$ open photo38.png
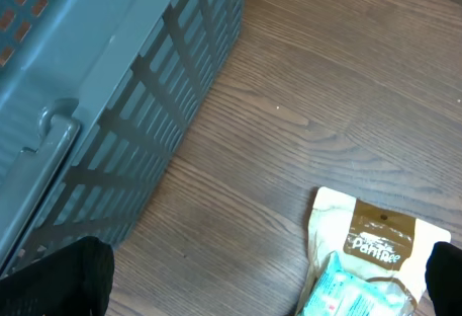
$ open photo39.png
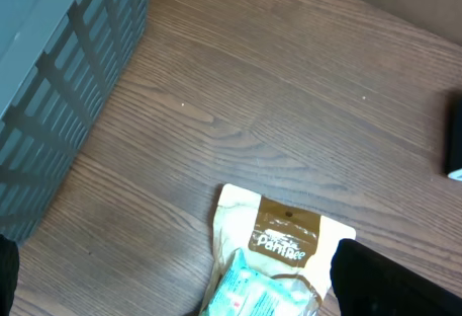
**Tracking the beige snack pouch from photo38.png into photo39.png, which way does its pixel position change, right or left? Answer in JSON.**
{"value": "left"}

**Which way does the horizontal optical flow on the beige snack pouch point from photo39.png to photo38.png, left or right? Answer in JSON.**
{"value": "right"}

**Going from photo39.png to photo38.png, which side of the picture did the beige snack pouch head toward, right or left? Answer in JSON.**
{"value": "right"}

